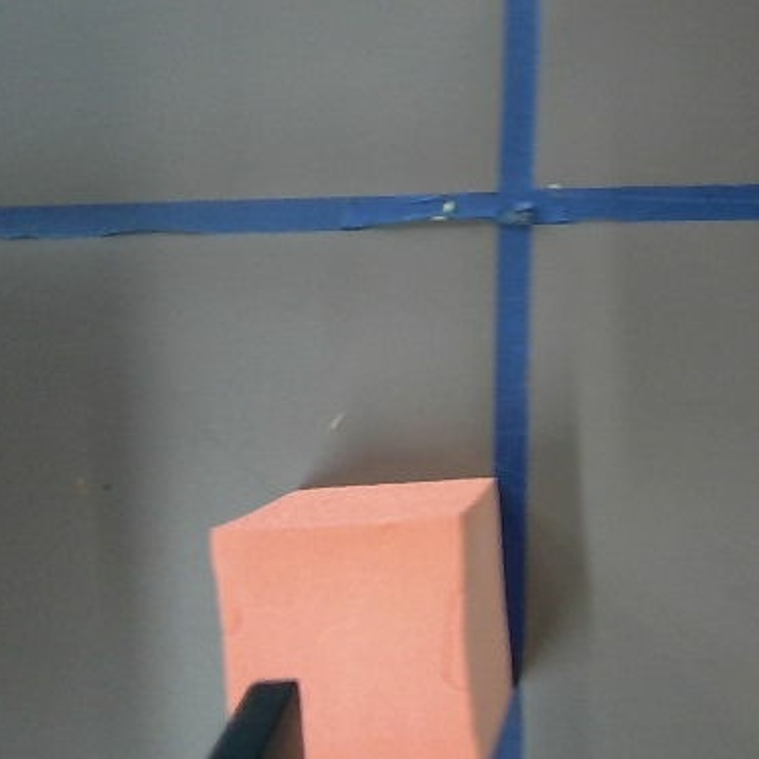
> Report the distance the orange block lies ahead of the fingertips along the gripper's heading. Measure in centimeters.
5.8 cm.
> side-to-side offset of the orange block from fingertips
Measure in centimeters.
4.8 cm to the left.
